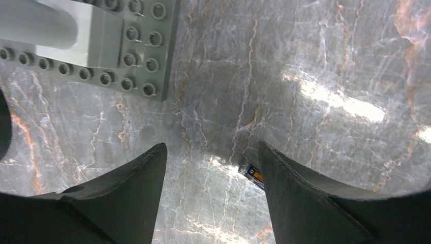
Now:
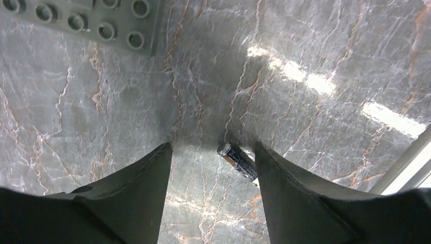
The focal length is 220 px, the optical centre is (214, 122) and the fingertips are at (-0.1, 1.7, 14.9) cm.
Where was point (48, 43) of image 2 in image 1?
[88, 94]
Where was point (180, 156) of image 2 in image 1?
[190, 186]
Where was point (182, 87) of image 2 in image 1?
[189, 125]
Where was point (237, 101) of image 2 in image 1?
[238, 137]
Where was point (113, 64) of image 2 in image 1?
[133, 108]
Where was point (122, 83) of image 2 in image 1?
[141, 123]
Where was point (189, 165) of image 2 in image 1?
[198, 195]
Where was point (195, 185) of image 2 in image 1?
[205, 215]
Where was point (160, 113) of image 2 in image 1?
[172, 148]
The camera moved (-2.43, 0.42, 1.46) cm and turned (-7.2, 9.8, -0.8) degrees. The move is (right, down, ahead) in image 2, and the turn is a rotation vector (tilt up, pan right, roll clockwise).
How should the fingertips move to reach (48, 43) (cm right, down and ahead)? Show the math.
Match in image 1: (88, 94)
Lens distortion: small
Without the rotation = (88, 94) rotated by (7.2, -9.8, 0.8) degrees = (28, 57)
Shift in x = 28 - 48 = -20 px
Pixels from centre = 28 - 214 = -186 px
Depth = (focal length × move right - pixels from centre × move ahead) / shift = (220 × (-2.43) - (-186) × 1.46) / (-20) = (-534.6 - (-271.56)) / (-20) = -263.04 / (-20) = 13.2 cm
Right of the camera ≈ -10.1 cm
Down from the camera ≈ -4.8 cm
Offset = (right, down, depth) - fingertips = (-10.1, -4.8, 13.2) - (-0.1, 1.7, 14.9) = (-10.0, -6.5, -1.7) cm
Is that point where the fingertips would close? no
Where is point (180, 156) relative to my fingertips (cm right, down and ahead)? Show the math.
Match in image 1: (190, 186)
Lens distortion: small
Without the rotation = (190, 186) rotated by (7.2, -9.8, 0.8) degrees = (151, 158)
Shift in x = 151 - 180 = -29 px
Pixels from centre = 151 - 214 = -63 px
Depth = (focal length × move right - pixels from centre × move ahead) / shift = (220 × (-2.43) - (-63) × 1.46) / (-29) = (-534.6 - (-91.98)) / (-29) = -442.62 / (-29) = 15.3 cm
Right of the camera = (x - centre x) × depth / focal length = (180 - 214) × 15.3 / 220 = -2.4 cm
Down from the camera = (y - centre y) × depth / focal length = (156 - 122) × 15.3 / 220 = 2.4 cm
Offset = (right, down, depth) - fingertips = (-2.4, 2.4, 15.3) - (-0.1, 1.7, 14.9) = (-2.3, 0.7, 0.4) cm
Is that point where the fingertips would close? maybe
